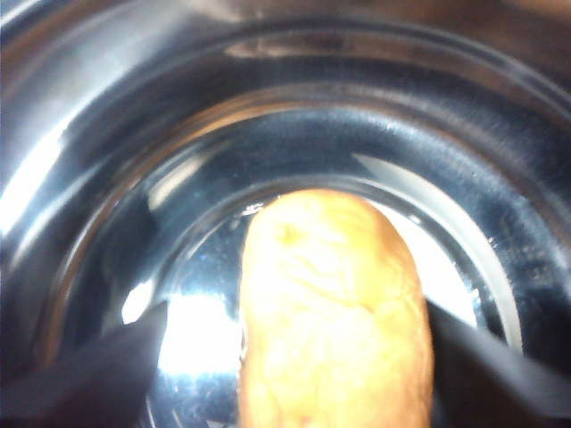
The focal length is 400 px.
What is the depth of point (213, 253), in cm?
15.8
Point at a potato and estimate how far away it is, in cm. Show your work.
Location: (332, 312)
Endpoints: (239, 308), (426, 308)
Size in the image = 426 - 239 = 187 px
True size ~ 4.7 cm
Depth = focal length * true size / size in the image = 400 * 4.7 / 187 = 10.1 cm
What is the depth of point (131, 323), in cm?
10.4
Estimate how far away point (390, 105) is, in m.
0.13
